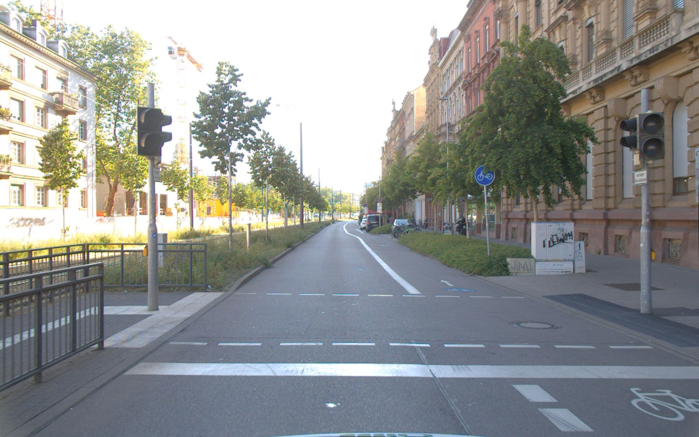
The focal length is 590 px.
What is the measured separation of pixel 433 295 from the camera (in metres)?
12.4

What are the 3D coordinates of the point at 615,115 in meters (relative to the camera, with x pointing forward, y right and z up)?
(21.53, 9.54, 3.48)

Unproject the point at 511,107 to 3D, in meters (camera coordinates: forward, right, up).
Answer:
(17.93, 4.77, 3.11)

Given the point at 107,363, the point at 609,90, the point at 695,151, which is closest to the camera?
the point at 107,363

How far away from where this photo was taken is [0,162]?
138ft

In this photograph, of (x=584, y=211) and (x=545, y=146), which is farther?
(x=584, y=211)

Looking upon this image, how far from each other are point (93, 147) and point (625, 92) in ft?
173

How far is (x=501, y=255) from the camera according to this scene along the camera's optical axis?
17.5 m

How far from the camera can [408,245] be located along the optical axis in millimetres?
34154

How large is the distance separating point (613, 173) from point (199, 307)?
17.8m

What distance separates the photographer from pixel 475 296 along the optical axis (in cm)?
1226

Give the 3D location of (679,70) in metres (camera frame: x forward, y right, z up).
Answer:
(17.66, 9.73, 4.13)

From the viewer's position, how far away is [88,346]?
6282 mm

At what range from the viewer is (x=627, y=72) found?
20.1m

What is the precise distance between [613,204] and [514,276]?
27.6 feet

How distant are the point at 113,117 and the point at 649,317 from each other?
68372 millimetres

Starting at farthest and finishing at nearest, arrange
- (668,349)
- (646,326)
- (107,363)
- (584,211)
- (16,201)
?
1. (16,201)
2. (584,211)
3. (646,326)
4. (668,349)
5. (107,363)

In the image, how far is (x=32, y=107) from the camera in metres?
48.0

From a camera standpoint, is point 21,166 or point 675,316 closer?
point 675,316

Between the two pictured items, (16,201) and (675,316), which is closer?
(675,316)

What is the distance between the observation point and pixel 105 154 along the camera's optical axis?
65551mm

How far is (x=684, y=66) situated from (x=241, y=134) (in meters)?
13.6

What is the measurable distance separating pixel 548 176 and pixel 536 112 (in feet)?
10.1
